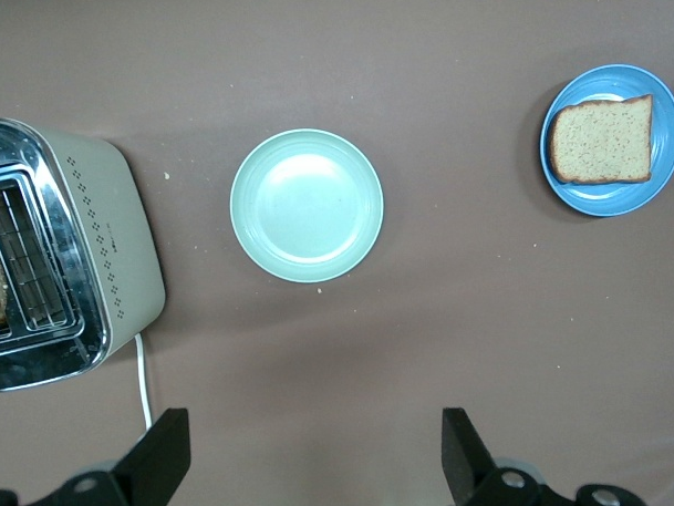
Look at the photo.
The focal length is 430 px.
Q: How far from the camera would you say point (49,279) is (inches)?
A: 16.0 in.
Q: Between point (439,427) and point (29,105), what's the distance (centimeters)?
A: 71.3 cm.
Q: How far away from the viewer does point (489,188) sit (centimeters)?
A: 59.2 cm.
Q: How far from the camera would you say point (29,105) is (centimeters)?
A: 54.4 cm.
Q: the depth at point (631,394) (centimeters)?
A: 65.2 cm.
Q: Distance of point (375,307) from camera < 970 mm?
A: Yes.
